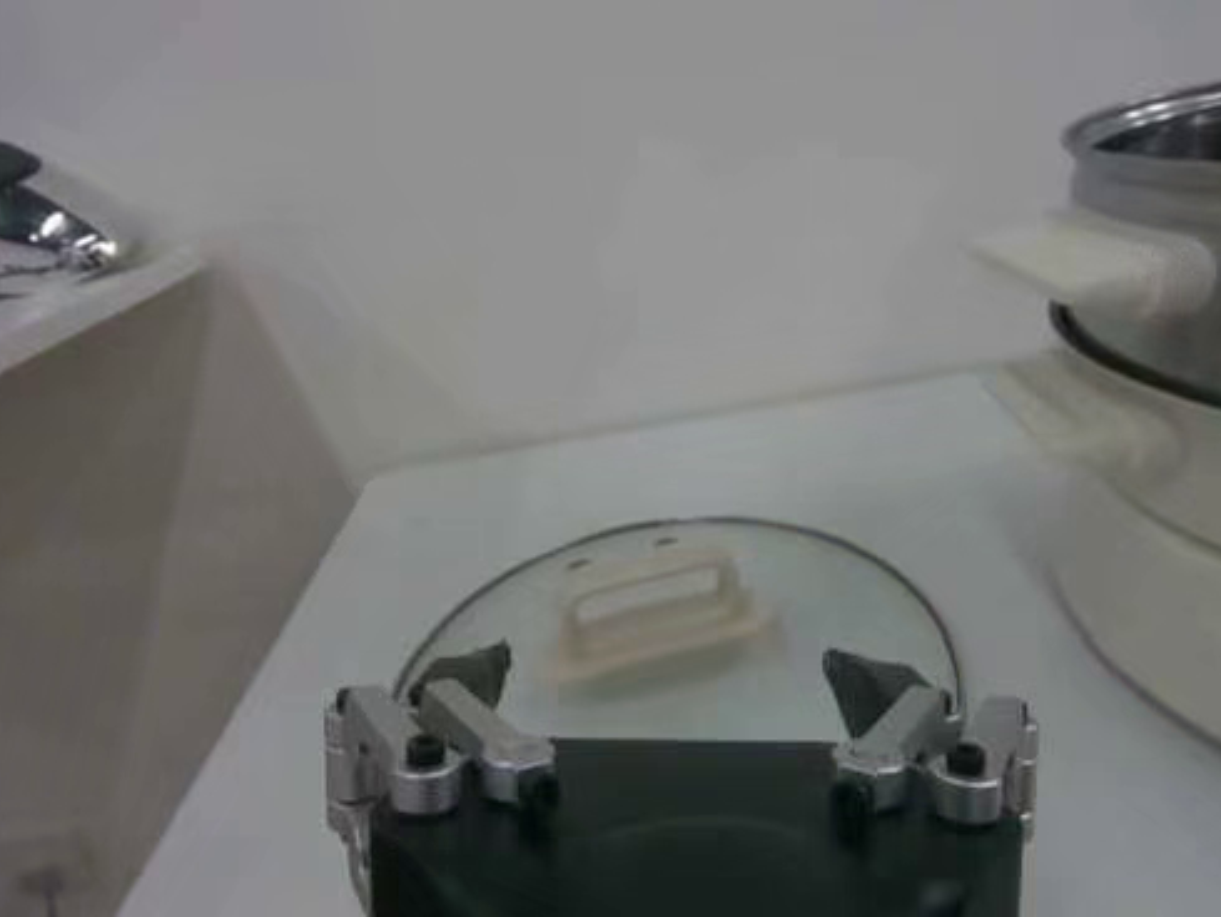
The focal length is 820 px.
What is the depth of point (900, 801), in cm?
14.9
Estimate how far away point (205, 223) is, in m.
0.60
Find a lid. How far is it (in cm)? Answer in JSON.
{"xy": [674, 621], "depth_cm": 39.0}
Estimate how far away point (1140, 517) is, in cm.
31.4
